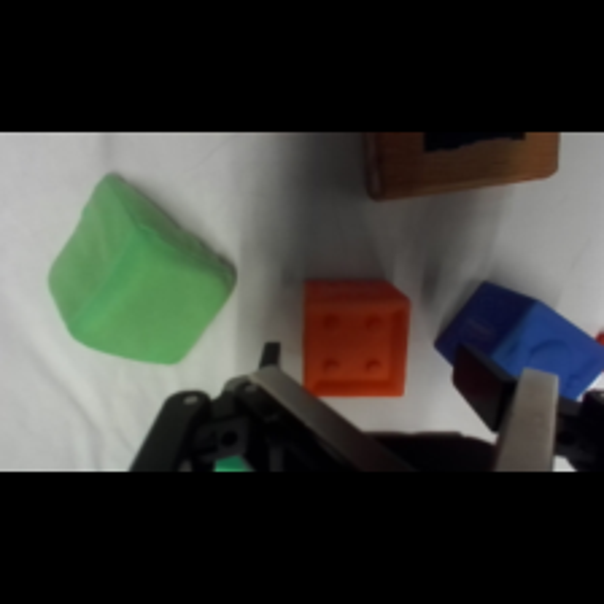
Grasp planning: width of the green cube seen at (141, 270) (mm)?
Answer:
93 millimetres.
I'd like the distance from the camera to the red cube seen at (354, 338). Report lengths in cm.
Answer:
17.4 centimetres.
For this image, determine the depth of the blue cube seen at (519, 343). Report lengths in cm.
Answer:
17.3 centimetres.
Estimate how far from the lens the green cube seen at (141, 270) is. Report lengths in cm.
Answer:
16.8 centimetres.
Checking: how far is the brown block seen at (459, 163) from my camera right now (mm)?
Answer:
163 millimetres.
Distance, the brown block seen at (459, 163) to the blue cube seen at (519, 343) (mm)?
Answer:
99 millimetres.
